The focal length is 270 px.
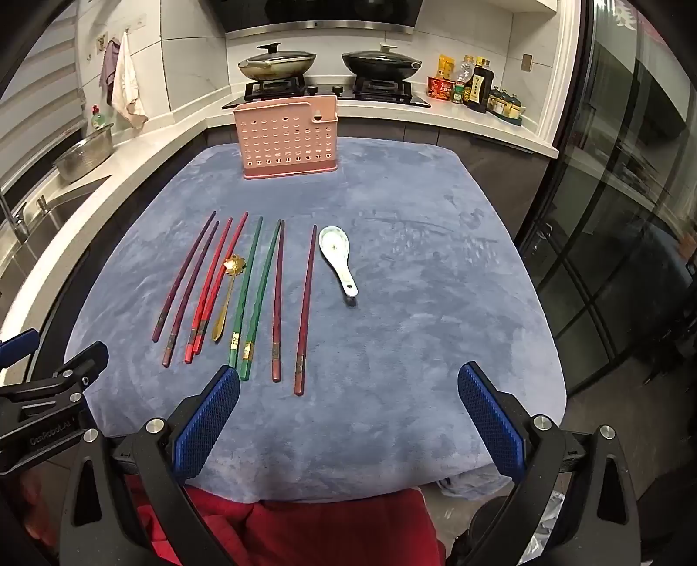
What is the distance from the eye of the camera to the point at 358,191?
1.462 feet

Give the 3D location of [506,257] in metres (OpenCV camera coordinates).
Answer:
(0.238, -0.054, 0.361)

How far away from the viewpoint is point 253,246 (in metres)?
0.35

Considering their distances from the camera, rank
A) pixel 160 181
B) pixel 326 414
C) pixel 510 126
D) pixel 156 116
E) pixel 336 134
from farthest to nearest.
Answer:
pixel 510 126
pixel 156 116
pixel 160 181
pixel 336 134
pixel 326 414

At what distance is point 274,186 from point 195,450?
0.47 meters

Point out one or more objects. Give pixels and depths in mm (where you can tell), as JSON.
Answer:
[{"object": "glass door", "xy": [631, 217]}, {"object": "chopsticks", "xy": [243, 300], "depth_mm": 293}]

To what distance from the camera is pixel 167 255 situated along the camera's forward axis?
341mm

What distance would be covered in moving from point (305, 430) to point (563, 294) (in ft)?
3.85

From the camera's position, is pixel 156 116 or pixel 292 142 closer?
pixel 292 142

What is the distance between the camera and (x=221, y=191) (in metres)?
0.45

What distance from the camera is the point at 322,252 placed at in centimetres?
34.9

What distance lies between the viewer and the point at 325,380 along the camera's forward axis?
9.61 inches

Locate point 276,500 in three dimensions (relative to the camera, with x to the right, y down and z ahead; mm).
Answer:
(-63, 177, 175)

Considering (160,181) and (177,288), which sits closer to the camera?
(177,288)

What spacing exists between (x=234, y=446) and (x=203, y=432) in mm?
162

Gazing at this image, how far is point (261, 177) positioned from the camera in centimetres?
47.2

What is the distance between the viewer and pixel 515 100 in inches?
31.77

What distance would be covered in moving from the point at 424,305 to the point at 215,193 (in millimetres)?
423
